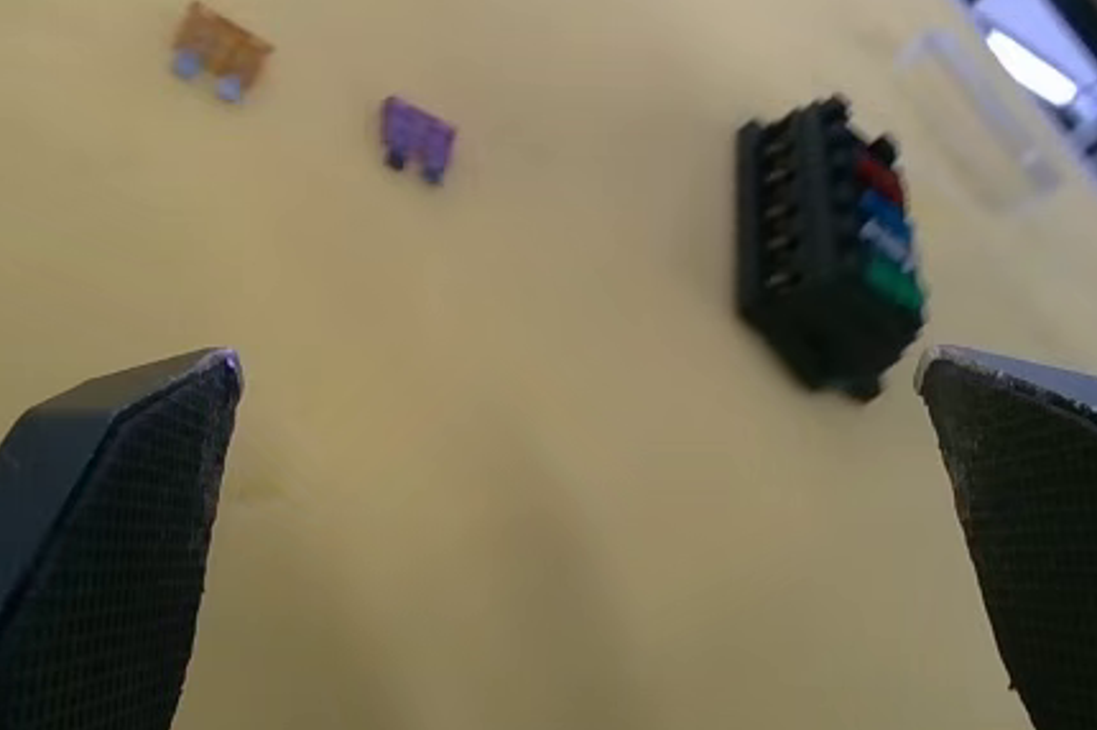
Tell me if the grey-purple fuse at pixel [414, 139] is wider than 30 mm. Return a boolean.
False

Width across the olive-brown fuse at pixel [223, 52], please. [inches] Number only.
0.7

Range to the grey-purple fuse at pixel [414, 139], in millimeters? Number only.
227

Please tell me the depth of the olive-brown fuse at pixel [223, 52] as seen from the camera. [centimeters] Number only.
20.8

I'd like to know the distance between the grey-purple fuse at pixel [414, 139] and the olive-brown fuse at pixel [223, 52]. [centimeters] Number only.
4.5

